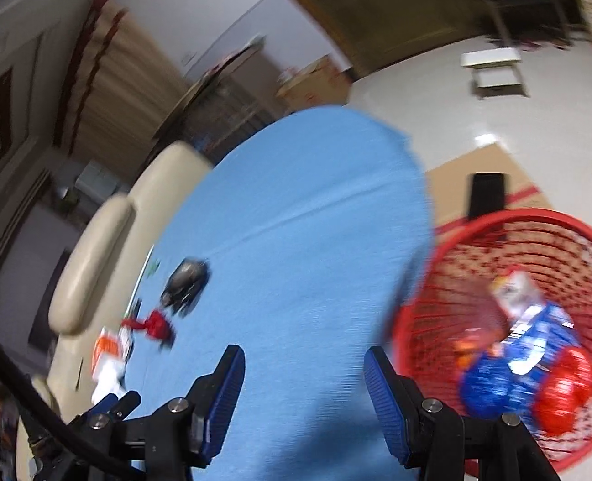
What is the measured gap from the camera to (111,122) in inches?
119.46

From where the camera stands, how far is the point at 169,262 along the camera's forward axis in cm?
65.0

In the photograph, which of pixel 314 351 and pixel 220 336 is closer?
pixel 314 351

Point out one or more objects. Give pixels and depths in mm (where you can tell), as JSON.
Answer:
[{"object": "red basket", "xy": [571, 284]}, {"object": "red wrapper", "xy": [155, 323], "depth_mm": 413}, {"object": "cardboard box", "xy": [457, 184], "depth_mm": 424}, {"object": "white stool", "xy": [495, 67]}, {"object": "red bag", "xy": [564, 394]}, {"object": "dark wrapper", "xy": [185, 282], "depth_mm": 414}]

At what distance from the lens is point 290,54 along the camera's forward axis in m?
2.17

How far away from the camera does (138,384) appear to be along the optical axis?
1.398ft

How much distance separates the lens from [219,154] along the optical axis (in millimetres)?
2519

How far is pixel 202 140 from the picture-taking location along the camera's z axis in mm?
2410

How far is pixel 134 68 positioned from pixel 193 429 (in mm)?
3562

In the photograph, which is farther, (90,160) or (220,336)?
(90,160)

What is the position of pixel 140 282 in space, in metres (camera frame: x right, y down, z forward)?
(-0.485, 0.118, 0.773)

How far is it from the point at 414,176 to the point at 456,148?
1.01m

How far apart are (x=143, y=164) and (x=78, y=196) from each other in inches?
59.76

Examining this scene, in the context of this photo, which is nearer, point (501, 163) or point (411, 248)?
point (411, 248)

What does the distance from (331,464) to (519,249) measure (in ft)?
0.90

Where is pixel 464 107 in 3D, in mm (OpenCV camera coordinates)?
(860, -728, 1149)

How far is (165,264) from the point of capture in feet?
2.20

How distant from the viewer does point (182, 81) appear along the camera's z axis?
2528 mm
